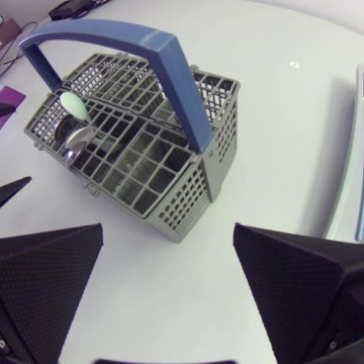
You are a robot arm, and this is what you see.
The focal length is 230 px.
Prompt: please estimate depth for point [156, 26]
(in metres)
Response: 0.488 m

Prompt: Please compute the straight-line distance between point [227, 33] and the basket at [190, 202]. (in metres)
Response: 0.406 m

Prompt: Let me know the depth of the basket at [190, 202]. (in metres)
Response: 0.208 m

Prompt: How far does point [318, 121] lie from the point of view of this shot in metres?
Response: 0.288 m

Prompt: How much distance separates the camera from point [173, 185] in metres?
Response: 0.161 m

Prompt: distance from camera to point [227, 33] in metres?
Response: 0.416 m

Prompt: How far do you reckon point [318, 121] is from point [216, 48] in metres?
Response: 0.247 m

